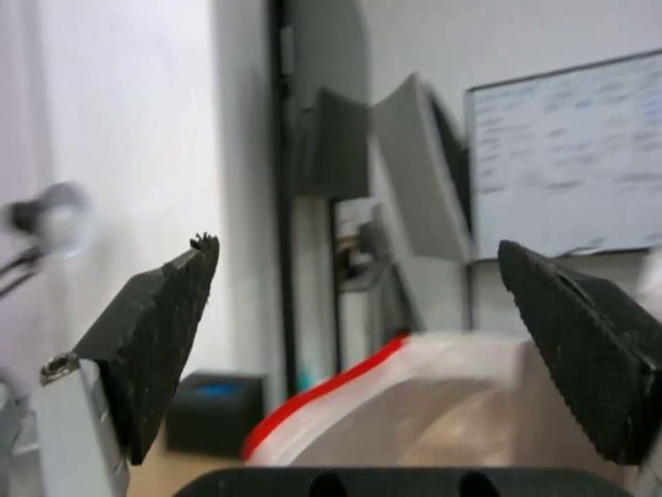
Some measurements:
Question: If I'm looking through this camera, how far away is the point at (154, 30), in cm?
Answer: 79.6 cm

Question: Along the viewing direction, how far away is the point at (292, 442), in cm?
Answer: 22.9 cm

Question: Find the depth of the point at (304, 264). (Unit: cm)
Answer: 107.9 cm

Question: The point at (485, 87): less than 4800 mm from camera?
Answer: yes

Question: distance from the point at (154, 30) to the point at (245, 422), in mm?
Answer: 718 mm

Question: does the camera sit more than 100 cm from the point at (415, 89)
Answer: yes

